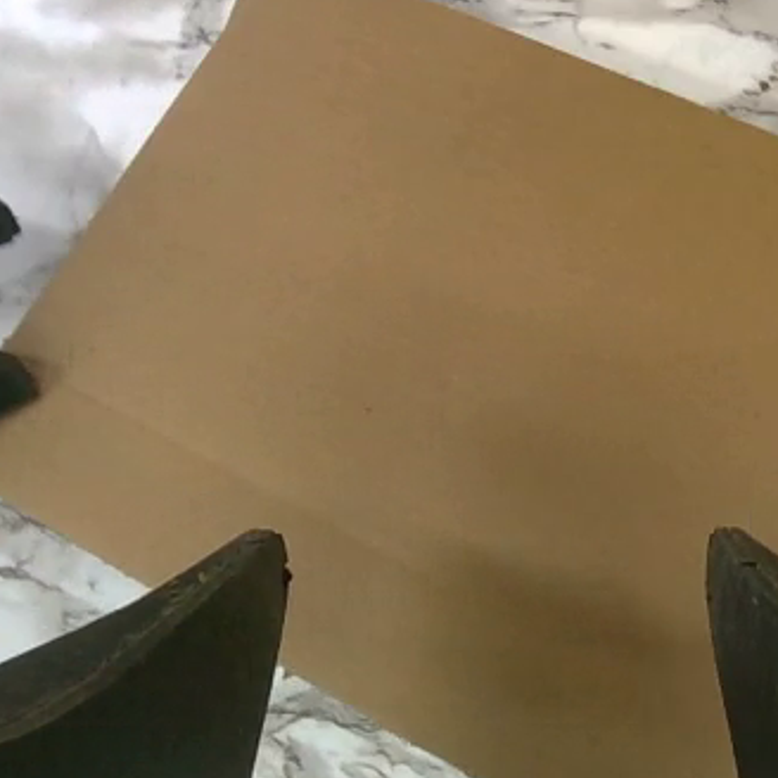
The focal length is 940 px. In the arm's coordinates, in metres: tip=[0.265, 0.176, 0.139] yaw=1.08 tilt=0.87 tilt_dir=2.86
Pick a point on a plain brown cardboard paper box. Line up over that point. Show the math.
Plain brown cardboard paper box: at (432, 300)
Spot straight below the gripper: (556, 511)
Offset right in the picture ≈ -0.031 m
Offset up in the picture ≈ 0.047 m
Picture right, in the arm's axes = (cos(yaw), sin(yaw)) = (cos(1.08), sin(1.08)) = (0.471, 0.882)
Picture up, in the arm's axes = (-sin(yaw), cos(yaw)) = (-0.882, 0.471)
Move = offset right × picture right + offset up × picture up = -0.031 × (0.471, 0.882) + 0.047 × (-0.882, 0.471) = (-0.056, -0.005) m
New position = tip + move = (0.265, 0.176) + (-0.056, -0.005) = (0.209, 0.171) m
Length of the move = √((-0.056)² + (-0.005)²) = 0.056 m
Lined up already (within 0.02 m)? 0.056 ≥ 0.02, so no
